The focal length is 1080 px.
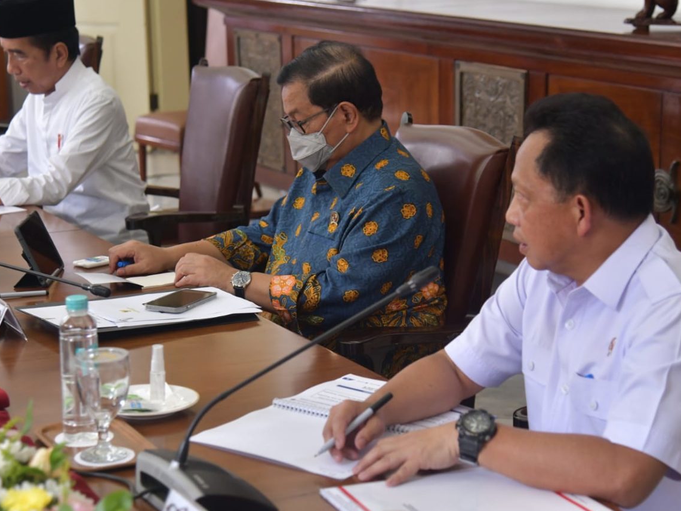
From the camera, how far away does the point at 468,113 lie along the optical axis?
153 inches

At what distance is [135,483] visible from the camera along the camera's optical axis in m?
1.24

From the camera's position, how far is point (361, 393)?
1.54m

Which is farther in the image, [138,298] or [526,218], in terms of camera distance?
[138,298]

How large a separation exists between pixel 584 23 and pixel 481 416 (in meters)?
2.41

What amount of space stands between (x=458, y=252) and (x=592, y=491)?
37.8 inches

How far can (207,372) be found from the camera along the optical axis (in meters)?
1.63

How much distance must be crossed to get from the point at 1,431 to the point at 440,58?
321 cm

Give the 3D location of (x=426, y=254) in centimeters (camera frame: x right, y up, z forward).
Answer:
(17, 0, 210)

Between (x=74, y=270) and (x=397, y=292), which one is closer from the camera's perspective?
(x=397, y=292)

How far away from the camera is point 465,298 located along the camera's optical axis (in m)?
2.16

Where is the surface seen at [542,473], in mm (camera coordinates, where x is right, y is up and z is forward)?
(229, -247, 1242)

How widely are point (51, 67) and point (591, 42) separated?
156cm

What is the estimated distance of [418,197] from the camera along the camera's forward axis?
2090 mm

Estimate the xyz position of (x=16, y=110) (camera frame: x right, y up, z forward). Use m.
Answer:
(-2.25, 1.00, 7.41)

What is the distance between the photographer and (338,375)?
5.34 feet

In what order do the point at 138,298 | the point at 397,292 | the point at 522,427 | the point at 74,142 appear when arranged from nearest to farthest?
the point at 397,292 < the point at 522,427 < the point at 138,298 < the point at 74,142

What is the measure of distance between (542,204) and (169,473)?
0.58 m

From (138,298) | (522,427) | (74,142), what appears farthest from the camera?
(74,142)

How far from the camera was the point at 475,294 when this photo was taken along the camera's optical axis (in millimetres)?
2200

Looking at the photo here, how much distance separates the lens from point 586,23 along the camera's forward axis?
3437mm

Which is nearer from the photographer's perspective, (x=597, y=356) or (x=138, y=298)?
(x=597, y=356)

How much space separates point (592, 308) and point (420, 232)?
2.25ft
